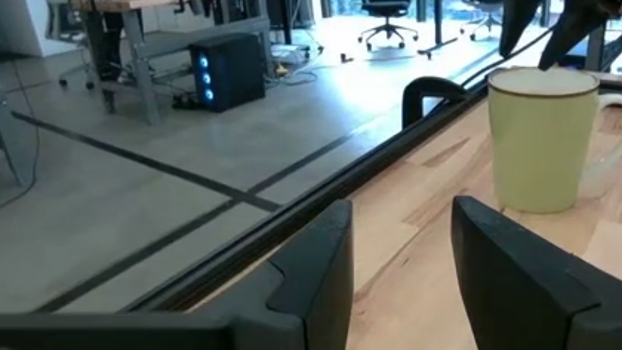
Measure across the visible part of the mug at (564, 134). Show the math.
Real span ≈ 12.8 cm
Opposite edges: (563, 68), (567, 208)
Apparent span = sqrt((567 - 563)^2 + (208 - 68)^2) = 140 px
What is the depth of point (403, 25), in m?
5.267
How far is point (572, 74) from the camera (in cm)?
42.9
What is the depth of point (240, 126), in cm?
314.2
